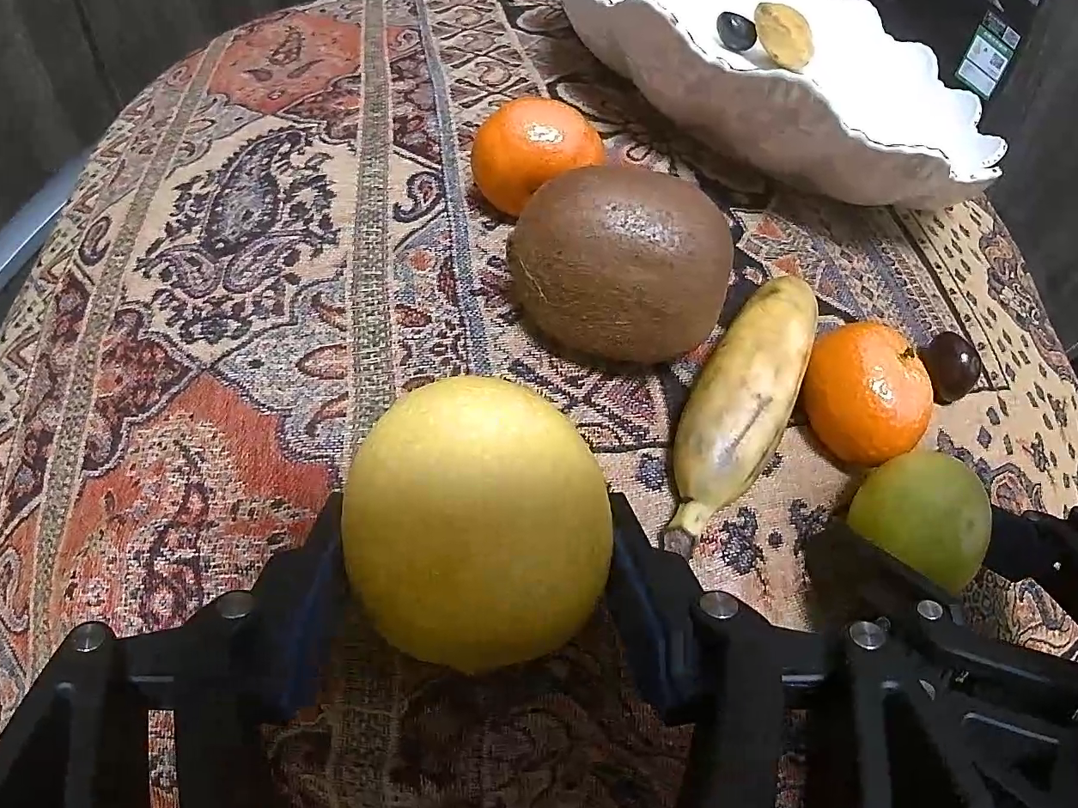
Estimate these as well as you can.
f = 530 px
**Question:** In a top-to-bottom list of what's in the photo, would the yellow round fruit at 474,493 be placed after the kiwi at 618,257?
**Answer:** yes

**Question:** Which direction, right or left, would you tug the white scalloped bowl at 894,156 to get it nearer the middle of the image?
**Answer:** left

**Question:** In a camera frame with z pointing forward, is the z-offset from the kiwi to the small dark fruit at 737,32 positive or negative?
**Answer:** positive

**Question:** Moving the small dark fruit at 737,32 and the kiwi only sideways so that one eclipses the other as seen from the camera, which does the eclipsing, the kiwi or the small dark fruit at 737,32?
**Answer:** the kiwi

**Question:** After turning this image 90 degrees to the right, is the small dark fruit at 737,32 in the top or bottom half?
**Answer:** bottom

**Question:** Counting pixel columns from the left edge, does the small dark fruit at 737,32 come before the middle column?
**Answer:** no

